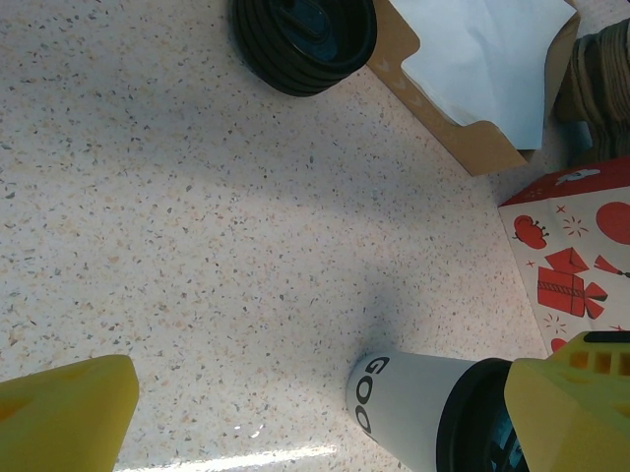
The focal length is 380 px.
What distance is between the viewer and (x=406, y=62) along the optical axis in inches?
12.33

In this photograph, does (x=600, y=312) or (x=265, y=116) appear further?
(x=600, y=312)

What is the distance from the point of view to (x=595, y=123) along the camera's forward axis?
42.9cm

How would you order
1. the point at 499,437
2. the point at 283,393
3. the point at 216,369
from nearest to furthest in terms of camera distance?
the point at 499,437
the point at 216,369
the point at 283,393

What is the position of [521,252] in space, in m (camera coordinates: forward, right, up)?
(0.400, 0.217, -0.018)

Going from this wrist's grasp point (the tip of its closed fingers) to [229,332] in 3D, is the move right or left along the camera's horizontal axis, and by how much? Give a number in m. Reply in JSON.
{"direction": "left", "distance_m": 0.057}

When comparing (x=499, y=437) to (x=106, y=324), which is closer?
(x=499, y=437)

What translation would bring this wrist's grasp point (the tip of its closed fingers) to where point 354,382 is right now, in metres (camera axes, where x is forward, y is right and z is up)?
(0.191, 0.028, -0.075)

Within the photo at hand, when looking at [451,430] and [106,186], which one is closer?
[451,430]

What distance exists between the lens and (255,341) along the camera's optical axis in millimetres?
258

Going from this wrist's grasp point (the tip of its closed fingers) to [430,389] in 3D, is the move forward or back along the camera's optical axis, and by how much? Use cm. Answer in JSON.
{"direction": "forward", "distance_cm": 12.5}

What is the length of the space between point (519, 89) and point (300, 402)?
1.173 feet

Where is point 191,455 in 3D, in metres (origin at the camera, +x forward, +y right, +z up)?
(0.233, -0.076, -0.135)

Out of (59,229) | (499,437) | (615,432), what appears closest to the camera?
(615,432)

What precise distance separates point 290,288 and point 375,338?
0.087 meters

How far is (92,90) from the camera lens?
8.71 inches

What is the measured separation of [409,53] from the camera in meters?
0.292

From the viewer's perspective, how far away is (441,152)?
1.193 feet

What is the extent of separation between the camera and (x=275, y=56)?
9.35 inches

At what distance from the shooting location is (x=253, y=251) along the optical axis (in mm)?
263

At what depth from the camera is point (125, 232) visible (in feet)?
0.736

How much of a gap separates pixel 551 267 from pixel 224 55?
35.7 centimetres

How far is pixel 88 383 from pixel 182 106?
0.684 ft

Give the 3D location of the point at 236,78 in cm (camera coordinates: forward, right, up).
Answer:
(26.6, -5.5, 11.0)

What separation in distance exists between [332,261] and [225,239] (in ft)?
0.276

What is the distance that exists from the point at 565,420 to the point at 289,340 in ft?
0.700

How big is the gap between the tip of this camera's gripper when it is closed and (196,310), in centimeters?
16.7
